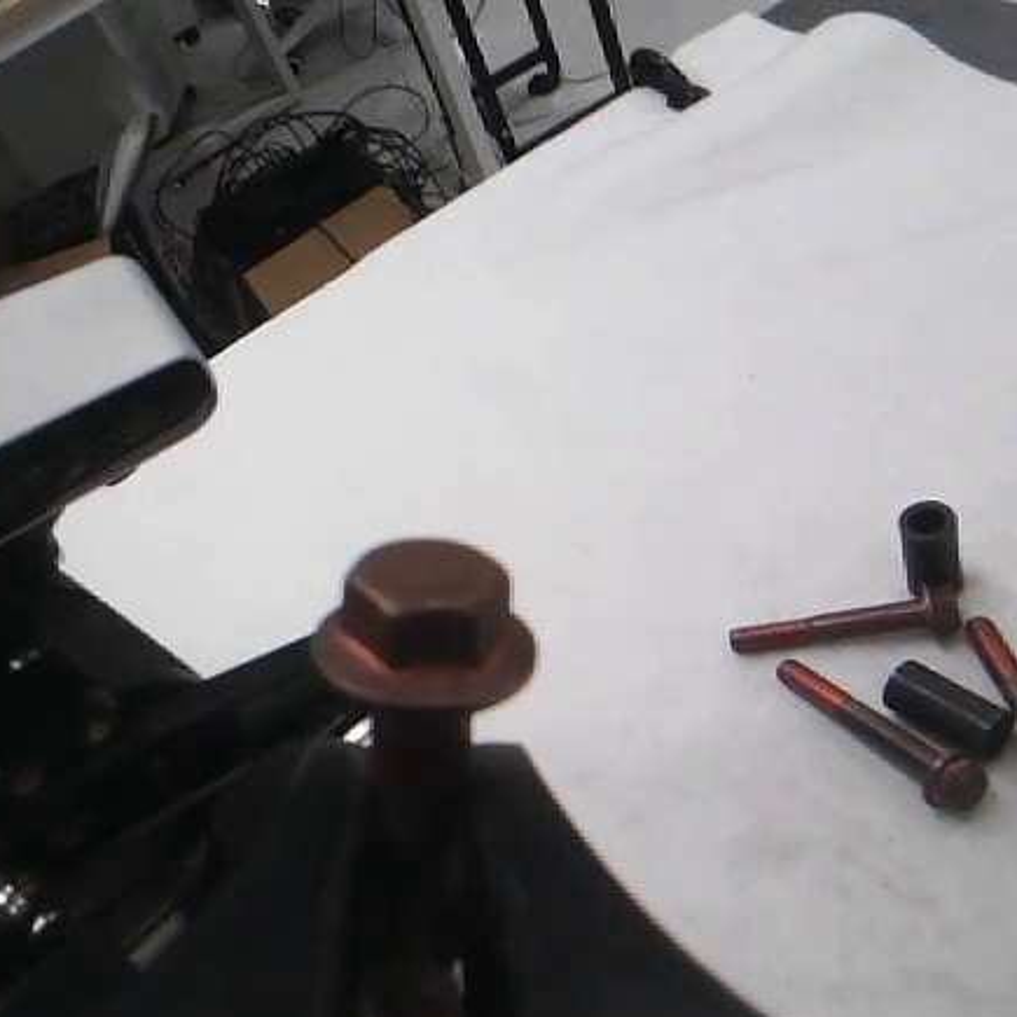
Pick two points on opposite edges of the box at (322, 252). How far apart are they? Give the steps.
True size ≈ 28.9 cm
Endpoints: (257, 296), (399, 202)
Size in pixels = √((399 − 257)² + (296 − 202)²) = 170 px
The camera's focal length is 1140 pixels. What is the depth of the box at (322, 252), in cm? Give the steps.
Distance from the camera = focal length × true size / size in pixels = 1140 × 28.9 / 170 = 193.8 cm
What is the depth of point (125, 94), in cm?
302.9
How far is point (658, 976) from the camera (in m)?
0.076
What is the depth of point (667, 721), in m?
0.401
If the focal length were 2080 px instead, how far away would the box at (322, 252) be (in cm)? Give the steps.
Distance from the camera = focal length × true size / size in pixels = 2080 × 28.9 / 170 = 353.6 cm
